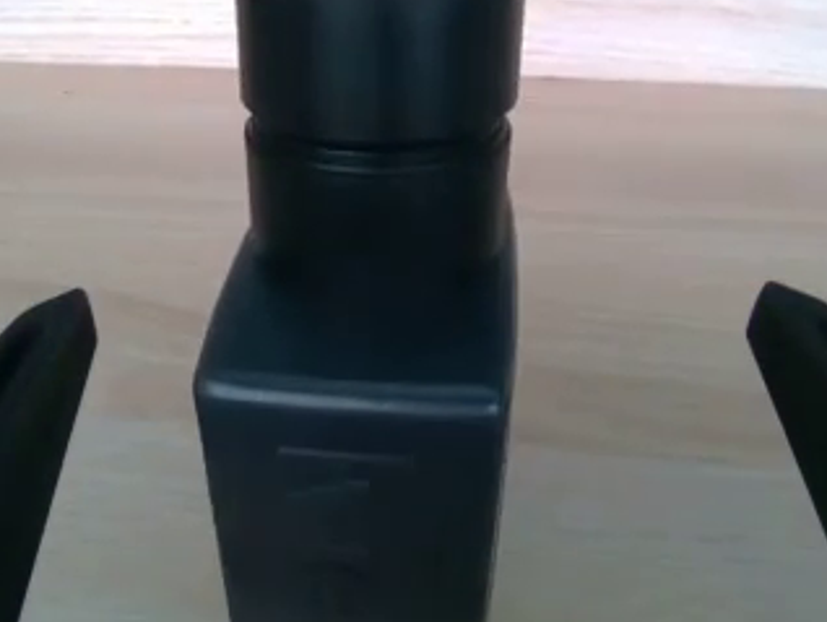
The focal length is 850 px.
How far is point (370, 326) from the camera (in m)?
0.090
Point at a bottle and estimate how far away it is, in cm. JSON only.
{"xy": [370, 506], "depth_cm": 9.2}
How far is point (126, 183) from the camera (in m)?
0.358
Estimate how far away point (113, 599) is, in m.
0.194
